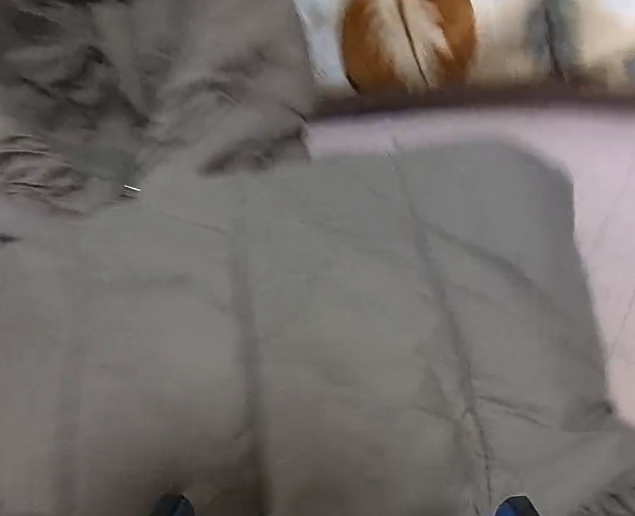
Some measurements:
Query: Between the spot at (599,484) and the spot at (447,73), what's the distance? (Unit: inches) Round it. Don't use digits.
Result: Thirteen inches.
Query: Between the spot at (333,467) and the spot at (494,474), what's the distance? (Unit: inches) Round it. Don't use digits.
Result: Two inches.
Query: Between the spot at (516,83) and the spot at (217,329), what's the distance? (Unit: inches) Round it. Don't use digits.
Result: Fourteen inches.
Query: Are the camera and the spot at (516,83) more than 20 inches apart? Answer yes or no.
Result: No.
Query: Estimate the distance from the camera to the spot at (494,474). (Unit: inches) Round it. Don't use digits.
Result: Six inches.
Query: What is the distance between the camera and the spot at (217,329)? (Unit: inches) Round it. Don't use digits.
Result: Seven inches.
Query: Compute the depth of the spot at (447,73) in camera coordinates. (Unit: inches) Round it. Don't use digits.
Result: Fifteen inches.
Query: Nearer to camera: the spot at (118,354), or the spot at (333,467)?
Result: The spot at (333,467).
